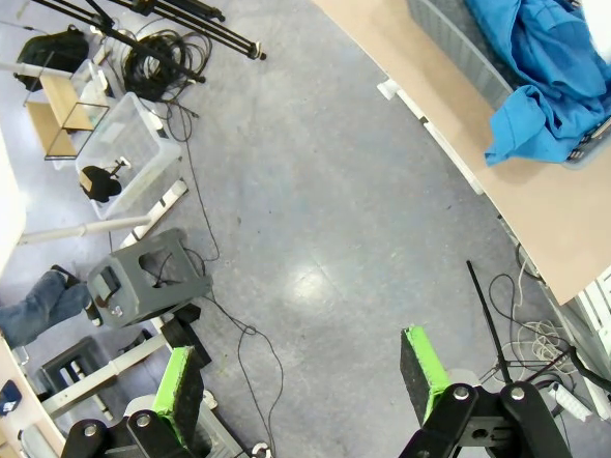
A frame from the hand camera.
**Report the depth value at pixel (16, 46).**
Maybe 199.4cm.

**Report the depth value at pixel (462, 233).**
Maybe 127.9cm.

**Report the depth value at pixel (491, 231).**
Maybe 124.2cm.

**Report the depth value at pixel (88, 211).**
Maybe 194.9cm.

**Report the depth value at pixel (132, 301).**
Maybe 129.3cm.

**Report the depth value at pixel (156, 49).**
Maybe 156.6cm.

